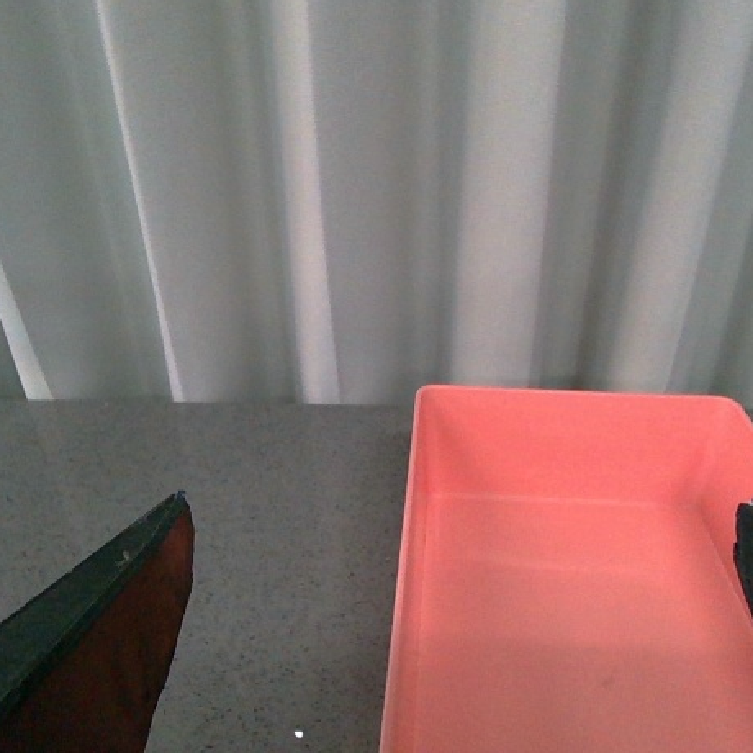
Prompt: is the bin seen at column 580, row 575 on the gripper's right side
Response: yes

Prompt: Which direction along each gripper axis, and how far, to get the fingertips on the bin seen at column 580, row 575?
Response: right 12.2 centimetres; down 29.7 centimetres; forward 25.8 centimetres

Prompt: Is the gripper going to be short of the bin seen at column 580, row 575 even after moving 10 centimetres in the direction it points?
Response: yes

